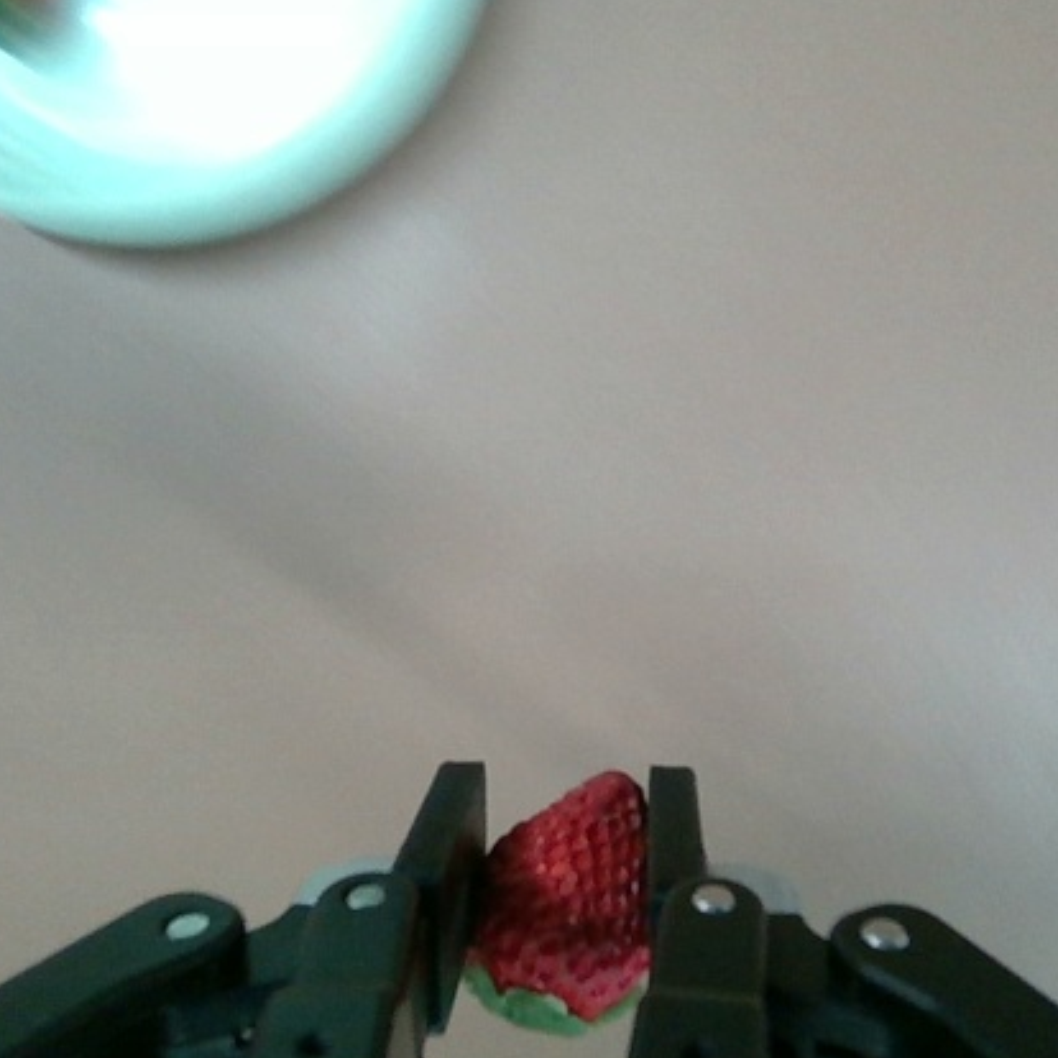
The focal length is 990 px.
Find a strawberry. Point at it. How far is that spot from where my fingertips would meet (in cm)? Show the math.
Where the fingertips would meet: pixel (564, 860), depth ≈ 16.4 cm
Strawberry: pixel (560, 890), depth ≈ 14.1 cm
Forward = object depth − fingertip depth = 14.1 − 16.4 = -2.3 cm
Right of the fingertips ≈ 0.1 cm
Down from the fingertips ≈ -0.5 cm
Distance = √(forward² + right² + down²) = √((-2.3)² + 0.1² + (-0.5)²) = 2.4 cm
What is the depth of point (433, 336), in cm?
29.4
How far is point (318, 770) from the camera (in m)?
0.300
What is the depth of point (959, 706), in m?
0.298
